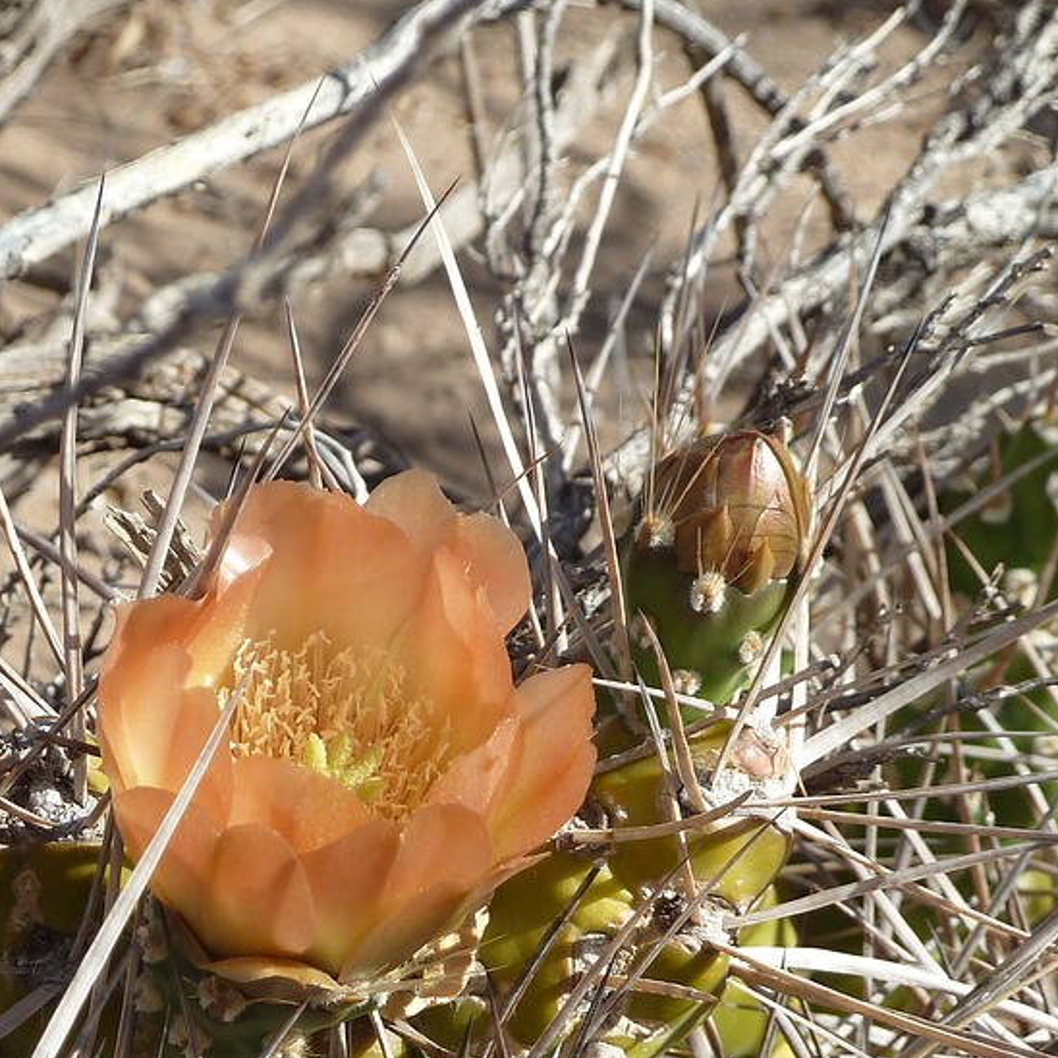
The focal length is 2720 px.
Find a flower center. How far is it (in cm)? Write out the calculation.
Location: (338, 719)
Opposite edges: (230, 663), (439, 773)
Span in pixels = sqrt((439 - 230)^2 + (773 - 663)^2) = 236 px
True span ≈ 2.0 cm
Depth = focal length * true span / span in pixels = 2720 * 2.0 / 236 = 23.1 cm
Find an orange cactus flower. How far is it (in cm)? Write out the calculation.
Location: (342, 734)
Opposite edges: (234, 981), (441, 491)
Span in pixels = sqrt((441 - 234)^2 + (981 - 491)^2) = 532 px
True span ≈ 4.4 cm
Depth = focal length * true span / span in pixels = 2720 * 4.4 / 532 = 22.5 cm
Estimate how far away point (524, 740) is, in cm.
22.2
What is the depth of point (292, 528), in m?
0.235
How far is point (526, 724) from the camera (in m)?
0.223
